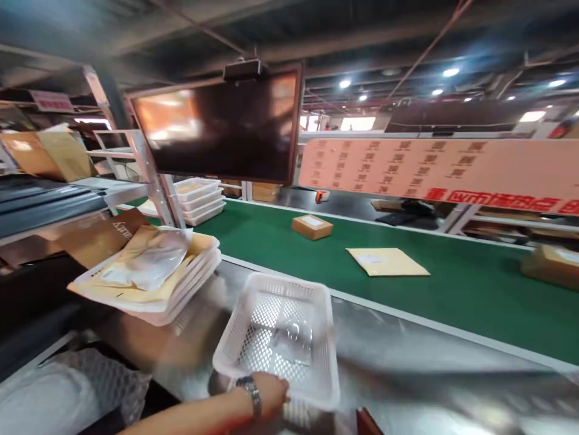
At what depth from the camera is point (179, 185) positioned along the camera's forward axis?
1400mm

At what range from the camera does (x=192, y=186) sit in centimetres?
148.6

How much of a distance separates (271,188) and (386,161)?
4.540ft

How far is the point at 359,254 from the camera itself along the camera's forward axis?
1.183 metres

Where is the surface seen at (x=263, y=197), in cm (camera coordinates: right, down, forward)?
(-25.3, -25.3, 181.3)

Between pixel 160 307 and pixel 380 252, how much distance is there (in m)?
1.093

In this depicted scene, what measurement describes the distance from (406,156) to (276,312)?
780 mm

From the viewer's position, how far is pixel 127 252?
0.606 meters

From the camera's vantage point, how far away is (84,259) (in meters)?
0.532

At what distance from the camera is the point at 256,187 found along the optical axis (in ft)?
6.038

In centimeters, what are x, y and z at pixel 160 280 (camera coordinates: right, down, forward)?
(-40.4, 26.6, 52.6)

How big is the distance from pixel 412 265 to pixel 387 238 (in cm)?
47.4

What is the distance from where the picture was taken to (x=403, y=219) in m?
1.781

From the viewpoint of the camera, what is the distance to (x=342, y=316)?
83.9 centimetres

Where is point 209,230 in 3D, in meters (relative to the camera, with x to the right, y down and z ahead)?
(-0.592, 0.128, 1.315)

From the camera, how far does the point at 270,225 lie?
4.867 feet

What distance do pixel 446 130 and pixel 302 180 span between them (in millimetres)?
1133
